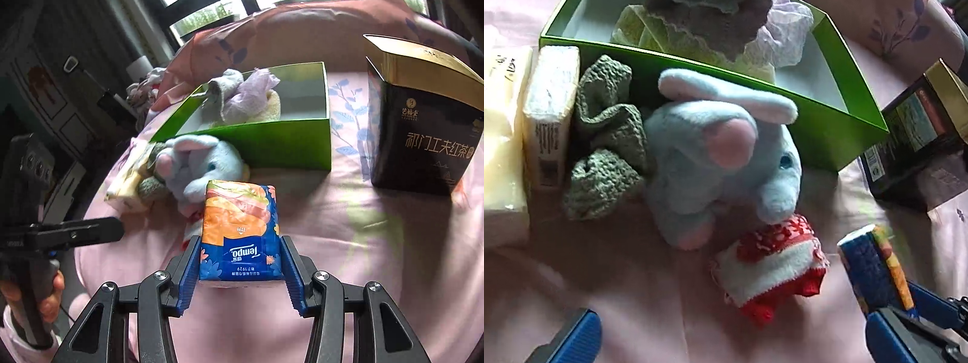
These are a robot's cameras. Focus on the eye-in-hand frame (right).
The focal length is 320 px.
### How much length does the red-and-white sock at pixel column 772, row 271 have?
~0.069 m

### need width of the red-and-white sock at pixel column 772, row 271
~0.046 m

